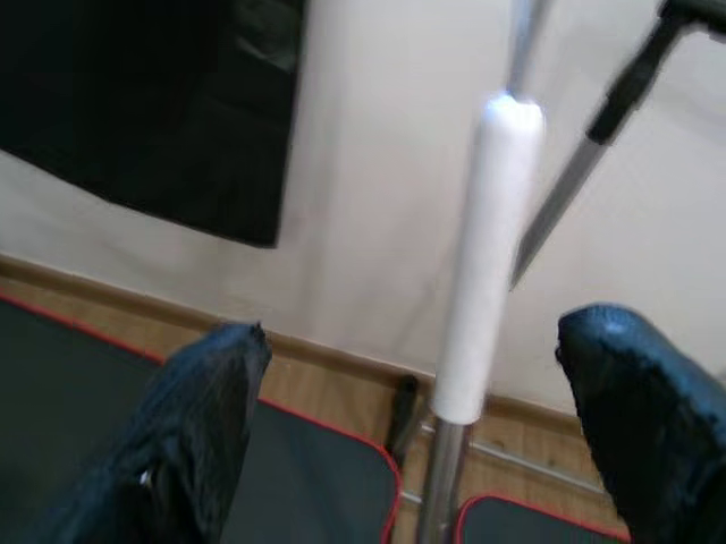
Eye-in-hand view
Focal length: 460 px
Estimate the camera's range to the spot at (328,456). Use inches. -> 15.1 in
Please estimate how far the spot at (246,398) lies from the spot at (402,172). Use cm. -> 48.4 cm
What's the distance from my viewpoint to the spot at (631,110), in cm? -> 35.8 cm
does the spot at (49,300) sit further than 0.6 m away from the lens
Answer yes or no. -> yes
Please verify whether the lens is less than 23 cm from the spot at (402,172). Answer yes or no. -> no
